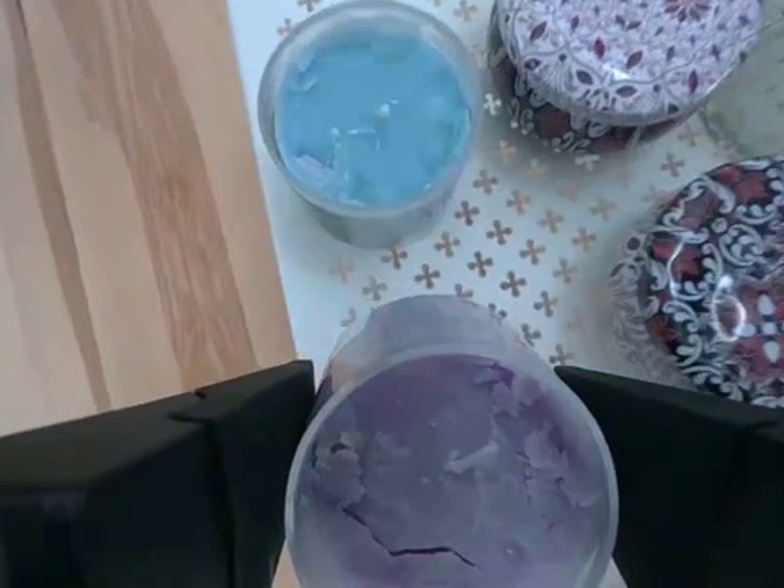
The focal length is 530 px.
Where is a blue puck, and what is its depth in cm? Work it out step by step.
Position in the image: (369, 113)
Edges: (287, 180), (467, 50)
Span in pixels = √((467 − 287)² + (180 − 50)²) = 222 px
Real span ≈ 5.3 cm
Distance from the camera = focal length × real span ÷ span in pixels = 530 × 5.3 ÷ 222 = 12.7 cm
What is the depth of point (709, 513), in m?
0.069
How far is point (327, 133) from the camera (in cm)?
12.4
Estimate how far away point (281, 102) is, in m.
0.124
